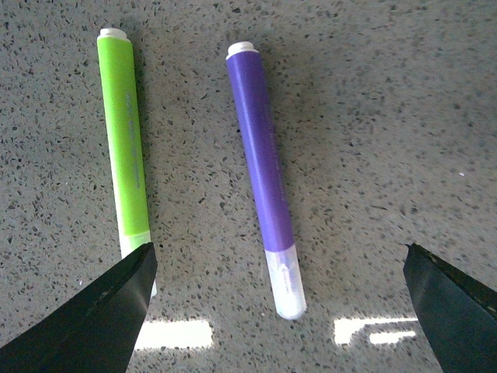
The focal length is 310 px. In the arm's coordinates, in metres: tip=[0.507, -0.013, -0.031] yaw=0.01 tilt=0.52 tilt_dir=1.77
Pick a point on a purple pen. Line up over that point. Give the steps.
Purple pen: at (244, 62)
Where the gripper would land: (275, 235)
Error right in the image ≈ -0.016 m
Error up in the image ≈ 0.078 m
Image right, in the arm's axes = (cos(yaw), sin(yaw)) = (cos(0.01), sin(0.01)) = (1.000, 0.010)
Image up, in the arm's axes = (-sin(yaw), cos(yaw)) = (-0.010, 1.000)
Move = error right × image right + error up × image up = -0.016 × (1.000, 0.010) + 0.078 × (-0.010, 1.000) = (-0.017, 0.078) m
Target = tip + move = (0.507, -0.013) + (-0.017, 0.078) = (0.490, 0.065) m
Distance to move = √((-0.017)² + 0.078²) = 0.080 m
Lined up already (within 0.02 m)? 0.080 ≥ 0.02, so no
